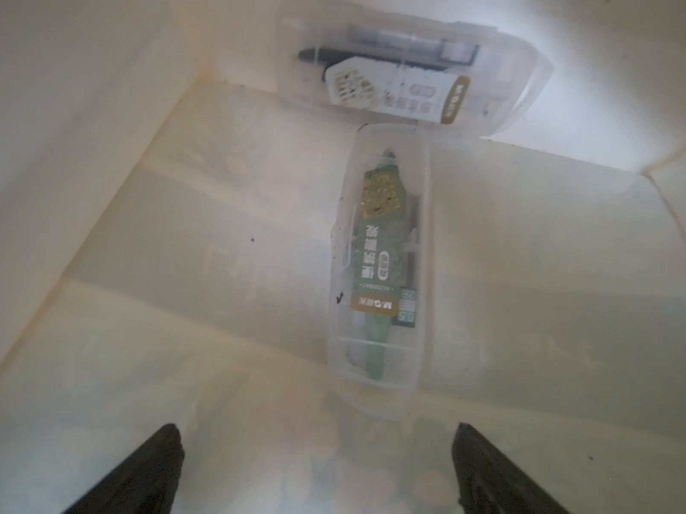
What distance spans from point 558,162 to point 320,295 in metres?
0.16

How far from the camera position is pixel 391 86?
6.12 inches

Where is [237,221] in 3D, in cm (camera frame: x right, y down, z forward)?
(-5.3, -1.6, 14.0)

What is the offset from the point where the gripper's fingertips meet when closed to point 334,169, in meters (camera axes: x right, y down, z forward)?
(0.004, -0.097, 0.063)

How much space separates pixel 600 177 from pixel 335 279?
0.16m

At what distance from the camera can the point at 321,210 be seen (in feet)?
0.48

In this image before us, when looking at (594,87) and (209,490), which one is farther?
(594,87)

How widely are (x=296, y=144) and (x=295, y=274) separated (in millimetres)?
69

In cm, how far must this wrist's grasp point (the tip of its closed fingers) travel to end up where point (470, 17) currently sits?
17.4

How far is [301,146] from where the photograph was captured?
158 millimetres

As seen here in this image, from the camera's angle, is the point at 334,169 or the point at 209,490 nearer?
the point at 209,490

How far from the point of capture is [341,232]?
143 mm

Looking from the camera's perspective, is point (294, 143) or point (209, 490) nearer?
point (209, 490)

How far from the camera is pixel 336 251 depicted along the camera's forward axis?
0.462ft

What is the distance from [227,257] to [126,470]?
0.279 feet

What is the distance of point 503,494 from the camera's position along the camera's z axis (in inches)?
2.76

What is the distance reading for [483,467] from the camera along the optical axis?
0.256 feet

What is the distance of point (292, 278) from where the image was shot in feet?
0.44

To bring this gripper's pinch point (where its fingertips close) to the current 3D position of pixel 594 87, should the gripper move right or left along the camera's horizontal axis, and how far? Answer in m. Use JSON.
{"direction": "right", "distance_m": 0.129}

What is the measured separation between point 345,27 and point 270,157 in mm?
66

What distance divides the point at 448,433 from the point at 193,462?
0.10 meters

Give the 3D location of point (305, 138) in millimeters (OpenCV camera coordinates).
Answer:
(-22, -60, 160)

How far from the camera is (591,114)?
167 millimetres

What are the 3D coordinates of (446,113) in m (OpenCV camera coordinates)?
(0.054, -0.071, 0.164)

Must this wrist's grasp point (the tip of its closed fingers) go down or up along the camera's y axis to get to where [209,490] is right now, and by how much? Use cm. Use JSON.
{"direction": "down", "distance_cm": 2.7}
